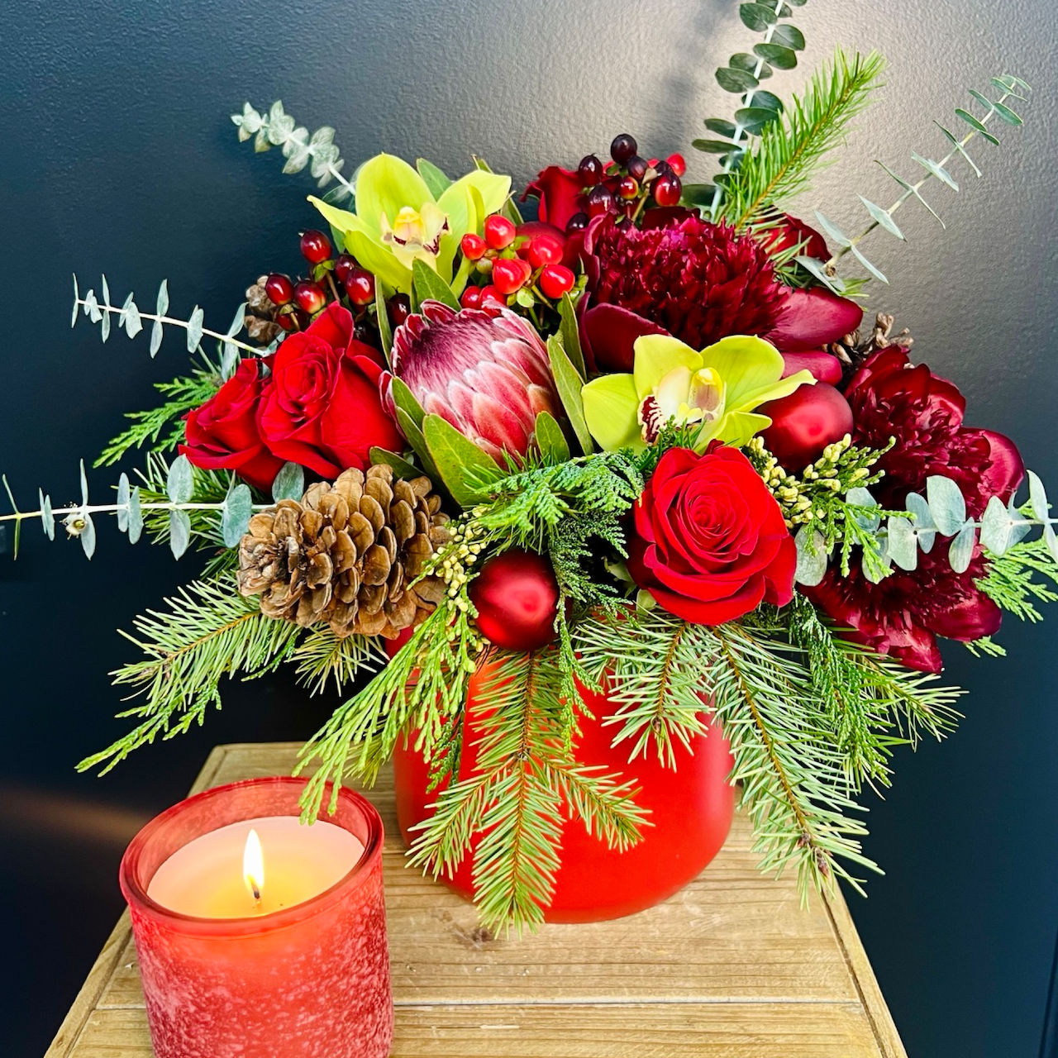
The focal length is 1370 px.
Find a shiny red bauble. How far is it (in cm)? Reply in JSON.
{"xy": [517, 601], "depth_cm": 53.2}
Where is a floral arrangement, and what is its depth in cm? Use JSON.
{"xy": [581, 482], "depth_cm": 51.7}
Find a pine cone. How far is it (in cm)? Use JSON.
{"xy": [347, 555], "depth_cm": 53.0}
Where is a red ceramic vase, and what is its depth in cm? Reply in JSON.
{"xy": [588, 856], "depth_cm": 61.4}
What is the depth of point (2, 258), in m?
0.783
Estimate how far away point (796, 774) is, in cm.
52.9
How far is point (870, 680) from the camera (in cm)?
55.2
